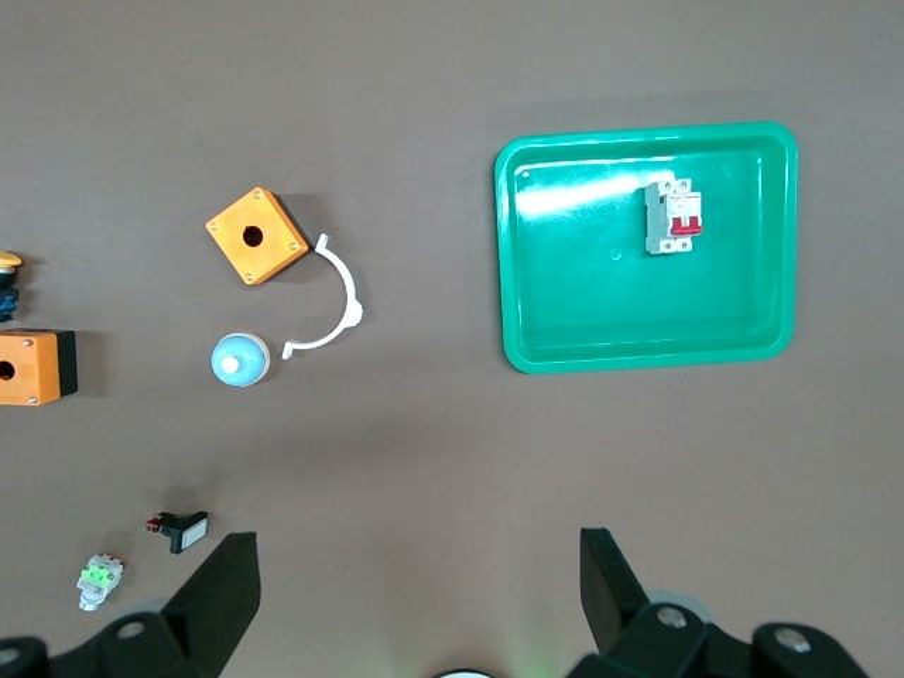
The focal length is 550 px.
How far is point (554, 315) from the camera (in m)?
0.644
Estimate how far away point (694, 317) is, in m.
0.643
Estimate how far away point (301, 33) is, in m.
0.600
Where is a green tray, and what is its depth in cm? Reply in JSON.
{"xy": [591, 302], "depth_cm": 64.1}
